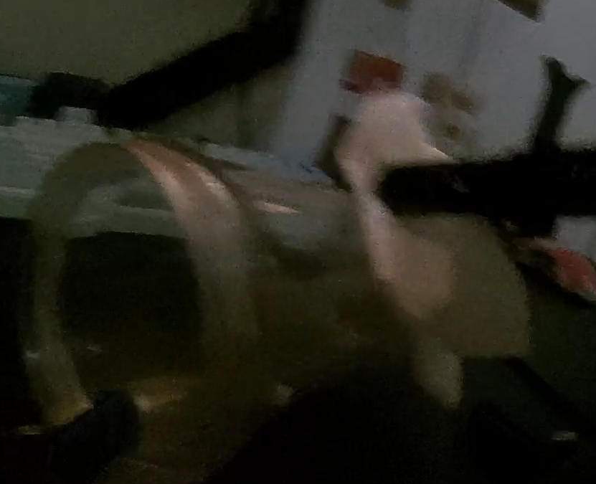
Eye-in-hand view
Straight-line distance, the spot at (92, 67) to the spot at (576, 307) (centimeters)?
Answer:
56.3
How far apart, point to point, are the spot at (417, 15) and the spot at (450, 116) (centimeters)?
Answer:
19.2
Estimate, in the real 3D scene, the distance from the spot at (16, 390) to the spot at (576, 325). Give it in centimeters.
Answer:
42.1
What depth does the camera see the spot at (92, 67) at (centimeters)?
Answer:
54.0
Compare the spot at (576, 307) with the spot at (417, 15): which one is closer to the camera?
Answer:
spot at (576, 307)
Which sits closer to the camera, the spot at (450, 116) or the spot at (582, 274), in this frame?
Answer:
spot at (582, 274)
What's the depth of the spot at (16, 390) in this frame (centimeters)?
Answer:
15.6
